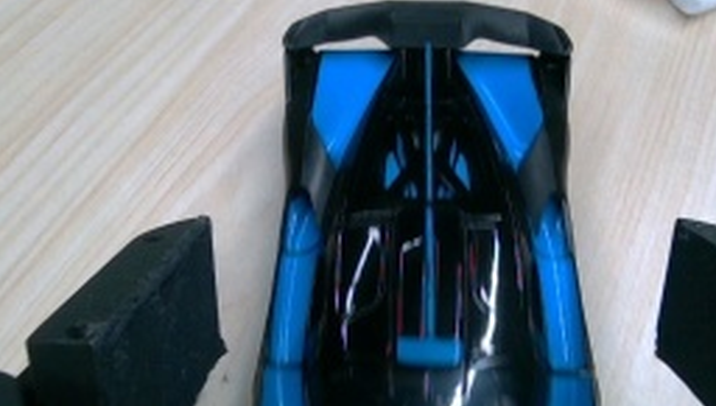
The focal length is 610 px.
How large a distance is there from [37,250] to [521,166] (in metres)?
0.121

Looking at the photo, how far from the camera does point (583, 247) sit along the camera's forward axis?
15.0 centimetres

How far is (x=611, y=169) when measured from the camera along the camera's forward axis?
161 millimetres

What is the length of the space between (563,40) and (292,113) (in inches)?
2.60

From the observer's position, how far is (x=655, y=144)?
165mm

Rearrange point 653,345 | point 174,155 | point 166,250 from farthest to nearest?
point 174,155
point 653,345
point 166,250

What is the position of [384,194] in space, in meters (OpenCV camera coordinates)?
(0.006, -0.002, 0.128)

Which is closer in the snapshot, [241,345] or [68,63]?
[241,345]

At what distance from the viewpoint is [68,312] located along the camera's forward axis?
0.232 ft

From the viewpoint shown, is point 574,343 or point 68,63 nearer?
point 574,343

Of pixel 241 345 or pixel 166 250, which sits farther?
pixel 241 345

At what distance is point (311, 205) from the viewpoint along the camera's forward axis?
0.130 metres

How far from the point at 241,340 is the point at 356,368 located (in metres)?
0.041

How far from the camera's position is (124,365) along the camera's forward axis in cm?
7.0

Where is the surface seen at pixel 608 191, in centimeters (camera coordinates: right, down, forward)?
(6.6, -0.3, 15.8)

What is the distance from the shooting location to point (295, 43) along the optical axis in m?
0.145

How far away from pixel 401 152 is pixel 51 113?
0.110 meters

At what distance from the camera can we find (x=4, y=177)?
169 mm

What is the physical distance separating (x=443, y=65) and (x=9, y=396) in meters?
0.111

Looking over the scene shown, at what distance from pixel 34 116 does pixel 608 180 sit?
0.162m

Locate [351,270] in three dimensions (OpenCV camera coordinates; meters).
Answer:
(-0.001, 0.013, 0.121)

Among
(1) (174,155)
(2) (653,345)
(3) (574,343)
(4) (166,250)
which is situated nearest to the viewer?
(4) (166,250)

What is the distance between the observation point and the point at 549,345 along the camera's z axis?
0.114 meters
